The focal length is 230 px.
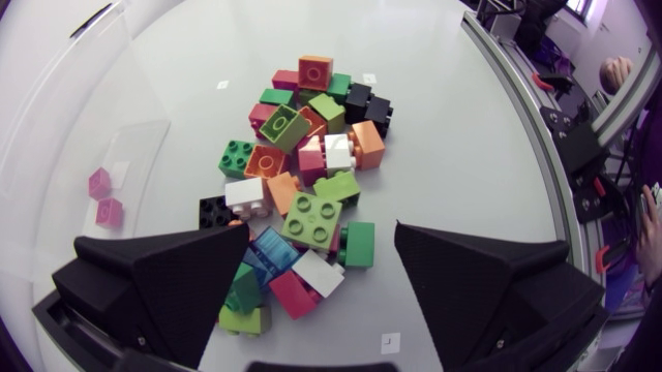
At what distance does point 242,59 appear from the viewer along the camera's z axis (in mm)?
314

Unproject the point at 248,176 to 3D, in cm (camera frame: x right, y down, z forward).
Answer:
(-6.2, 0.6, 19.3)

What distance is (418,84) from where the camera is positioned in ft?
0.88

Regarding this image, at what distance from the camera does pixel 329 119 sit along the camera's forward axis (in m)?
0.20

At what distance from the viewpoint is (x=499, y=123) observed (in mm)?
236

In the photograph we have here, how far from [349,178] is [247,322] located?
13.0 centimetres

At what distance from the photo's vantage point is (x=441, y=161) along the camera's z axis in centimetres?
21.5

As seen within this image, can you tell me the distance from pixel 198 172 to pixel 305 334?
18.8 cm

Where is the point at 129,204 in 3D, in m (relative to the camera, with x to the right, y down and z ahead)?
(-0.205, 0.038, 0.188)

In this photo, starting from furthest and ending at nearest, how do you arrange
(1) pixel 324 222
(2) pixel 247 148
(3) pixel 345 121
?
(3) pixel 345 121 > (2) pixel 247 148 > (1) pixel 324 222

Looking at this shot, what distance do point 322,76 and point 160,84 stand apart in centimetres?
29.2

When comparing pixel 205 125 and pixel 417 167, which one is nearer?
pixel 417 167

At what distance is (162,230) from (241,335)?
0.13m

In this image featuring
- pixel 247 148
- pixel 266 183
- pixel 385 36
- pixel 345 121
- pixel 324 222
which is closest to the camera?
pixel 324 222

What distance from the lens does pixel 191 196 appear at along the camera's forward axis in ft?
0.69

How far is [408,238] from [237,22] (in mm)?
489

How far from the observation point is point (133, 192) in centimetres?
19.6

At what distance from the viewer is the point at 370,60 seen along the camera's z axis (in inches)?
11.60

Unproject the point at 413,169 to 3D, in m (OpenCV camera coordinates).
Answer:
(0.088, 0.001, 0.213)

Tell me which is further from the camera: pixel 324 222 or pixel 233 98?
pixel 233 98

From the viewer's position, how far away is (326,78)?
219 mm

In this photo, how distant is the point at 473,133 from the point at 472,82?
0.343 feet

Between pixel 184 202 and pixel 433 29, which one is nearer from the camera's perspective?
pixel 184 202
